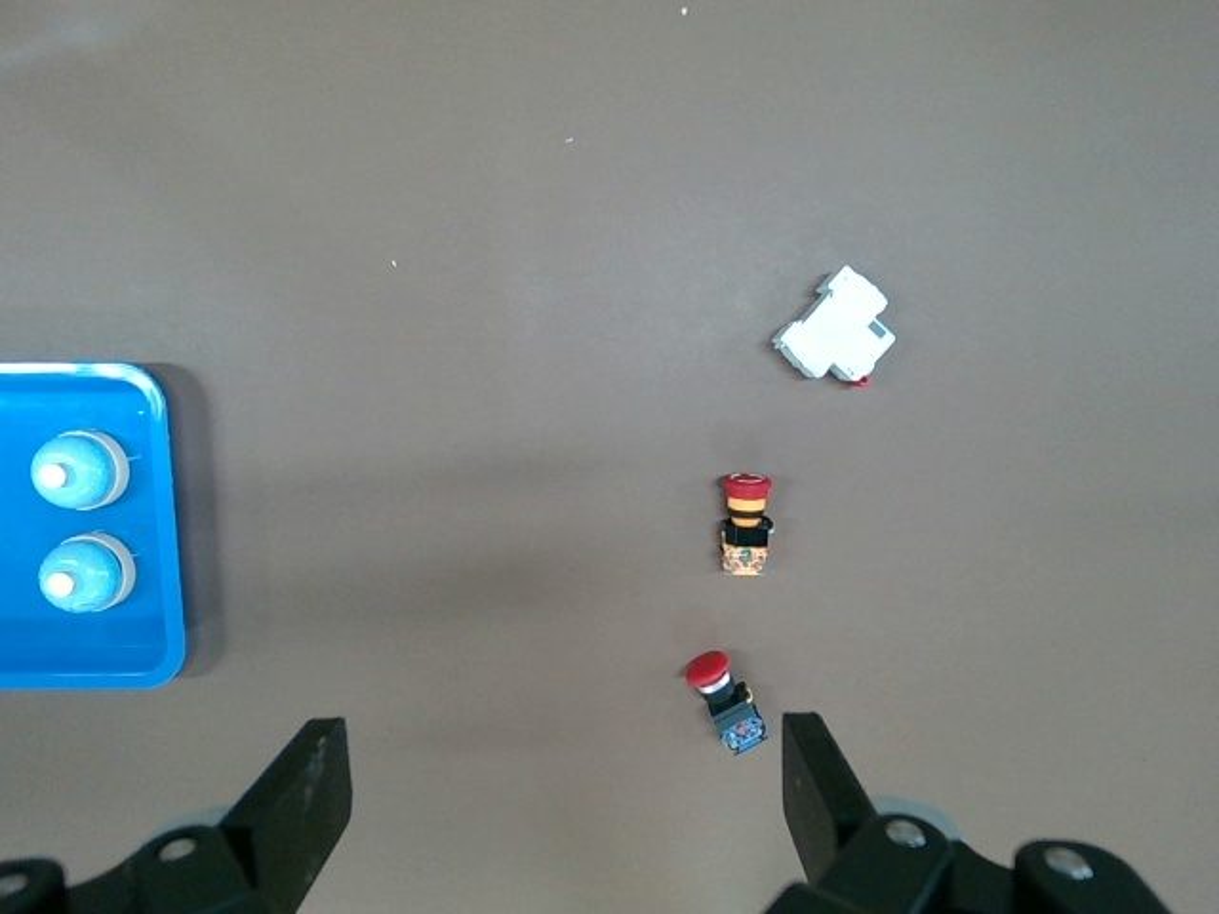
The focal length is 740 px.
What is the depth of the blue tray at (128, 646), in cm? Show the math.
Real size ≈ 26.4 cm
Edges: (92, 364), (92, 688)
Size in pixels = 688 - 364 = 324 px
Depth = focal length × real size / size in pixels = 740 × 26.4 / 324 = 60.3 cm
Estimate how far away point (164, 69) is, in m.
0.562
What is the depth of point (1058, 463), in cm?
59.5
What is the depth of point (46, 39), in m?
0.560
